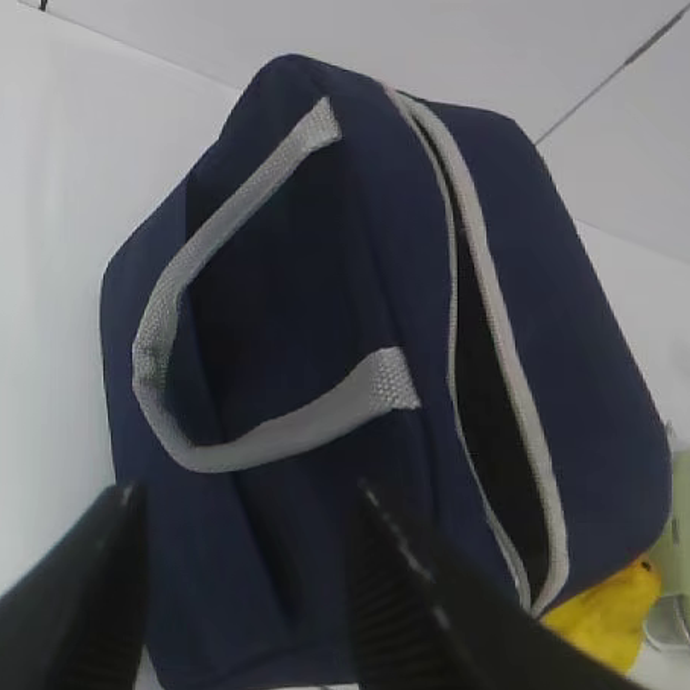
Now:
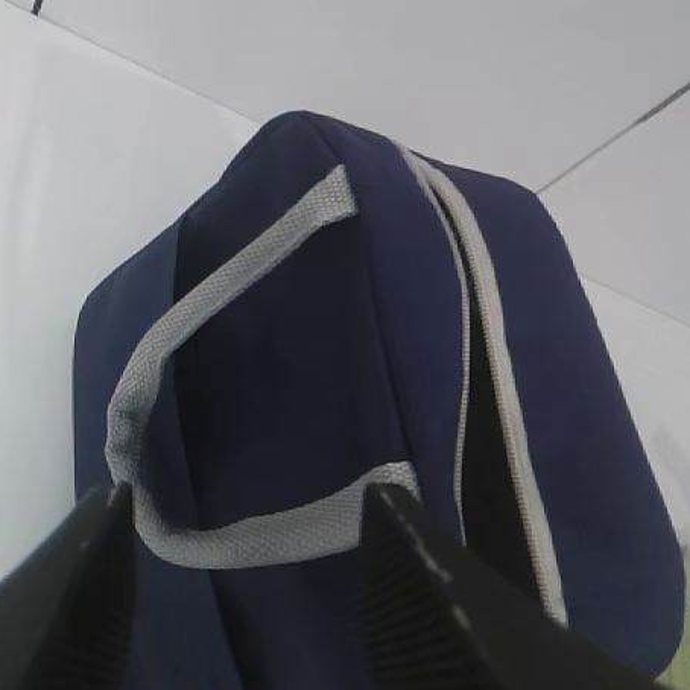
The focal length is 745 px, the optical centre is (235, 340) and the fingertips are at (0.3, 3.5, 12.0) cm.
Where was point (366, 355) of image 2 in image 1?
[358, 262]
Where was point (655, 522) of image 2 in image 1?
[641, 404]
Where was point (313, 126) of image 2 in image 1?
[299, 66]
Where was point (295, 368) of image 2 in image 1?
[297, 284]
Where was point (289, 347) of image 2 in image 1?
[290, 266]
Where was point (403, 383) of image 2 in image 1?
[392, 284]
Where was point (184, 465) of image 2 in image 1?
[205, 388]
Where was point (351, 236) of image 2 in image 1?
[339, 160]
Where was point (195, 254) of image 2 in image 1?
[200, 203]
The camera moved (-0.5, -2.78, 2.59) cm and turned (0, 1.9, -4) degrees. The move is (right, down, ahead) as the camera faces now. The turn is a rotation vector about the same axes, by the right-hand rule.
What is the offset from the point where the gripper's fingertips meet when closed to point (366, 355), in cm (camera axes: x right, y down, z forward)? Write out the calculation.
In image 1: (358, 262)
Lens distortion: small
Without the rotation = (358, 262) rotated by (0, -1.9, 4) degrees = (338, 270)
Disparity in y = 270 − 355 = -85 px
Pixels from centre = 270 − 340 = -70 px
Depth = (focal length × move down − pixels from centre × move ahead) ÷ disparity = (745 × (-2.78) − (-70) × 2.59) ÷ (-85) = (-2071.1 − (-181.3)) ÷ (-85) = -1889.8 ÷ (-85) = 22.2 cm
Right of the camera = (x − centre x) × depth ÷ focal length = (366 − 235) × 22.2 ÷ 745 = 3.9 cm
Down from the camera = (y − centre y) × depth ÷ focal length = (355 − 340) × 22.2 ÷ 745 = 0.4 cm
Offset = (right, down, depth) − fingertips = (3.9, 0.4, 22.2) − (0.3, 3.5, 12.0) = (3.6, -3.1, 10.2) cm
Is that point where the fingertips would close? no
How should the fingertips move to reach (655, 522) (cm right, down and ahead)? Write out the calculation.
In image 1: (641, 404)
Lens distortion: small
Without the rotation = (641, 404) rotated by (0, -1.9, 4) degrees = (604, 430)
Disparity in y = 430 − 522 = -92 px
Pixels from centre = 430 − 340 = 90 px
Depth = (focal length × move down − pixels from centre × move ahead) ÷ disparity = (745 × (-2.78) − 90 × 2.59) ÷ (-92) = (-2071.1 − 233.1) ÷ (-92) = -2304.2 ÷ (-92) = 25.0 cm
Right of the camera ≈ 13.9 cm
Down from the camera ≈ 6.0 cm
Offset = (right, down, depth) − fingertips = (13.9, 6.0, 25.0) − (0.3, 3.5, 12.0) = (13.6, 2.5, 13.0) cm
Is that point where the fingertips would close? no
